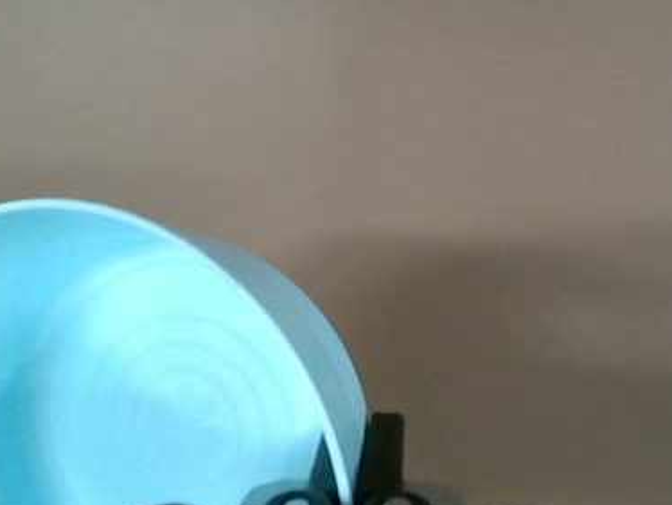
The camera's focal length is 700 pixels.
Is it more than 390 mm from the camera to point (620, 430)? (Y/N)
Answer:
N.
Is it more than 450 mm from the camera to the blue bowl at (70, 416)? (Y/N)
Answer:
N.
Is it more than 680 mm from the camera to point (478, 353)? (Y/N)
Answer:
N.
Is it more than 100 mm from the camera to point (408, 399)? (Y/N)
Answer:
Y.
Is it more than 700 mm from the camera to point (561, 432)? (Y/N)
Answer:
N.
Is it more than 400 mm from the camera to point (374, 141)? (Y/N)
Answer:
N.
